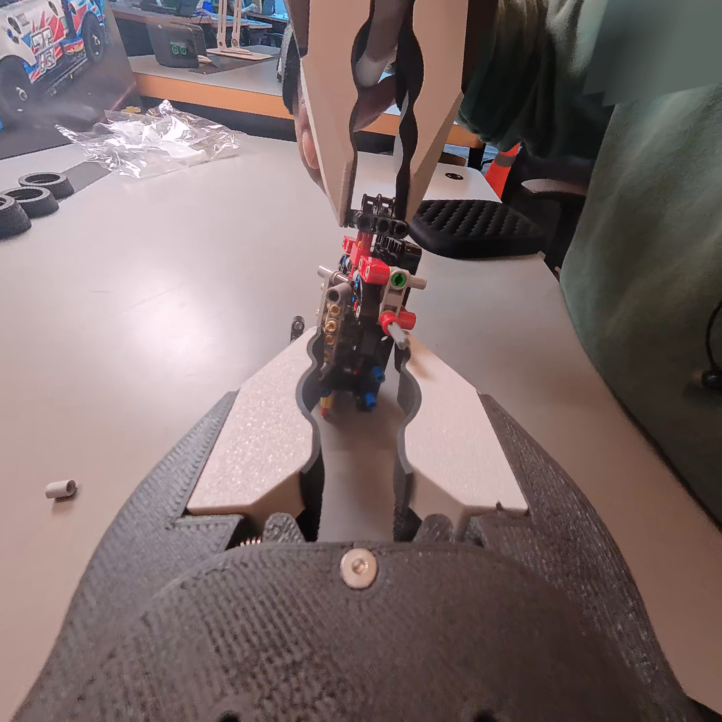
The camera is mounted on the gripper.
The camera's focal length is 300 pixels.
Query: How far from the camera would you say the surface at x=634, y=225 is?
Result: 22.7 centimeters or so.
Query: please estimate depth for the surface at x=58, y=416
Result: Roughly 17.3 centimeters.
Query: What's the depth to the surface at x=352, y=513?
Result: I'd say 15.8 centimeters.
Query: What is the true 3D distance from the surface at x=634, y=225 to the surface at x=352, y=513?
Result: My estimate is 28.6 centimeters.
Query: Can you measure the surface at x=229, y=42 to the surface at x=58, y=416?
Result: It comes to 135.7 centimeters.
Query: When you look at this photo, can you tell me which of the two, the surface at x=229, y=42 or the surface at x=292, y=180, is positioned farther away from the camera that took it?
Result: The surface at x=229, y=42, by depth.
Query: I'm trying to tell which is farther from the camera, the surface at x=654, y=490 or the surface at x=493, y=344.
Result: The surface at x=493, y=344, I'd say.
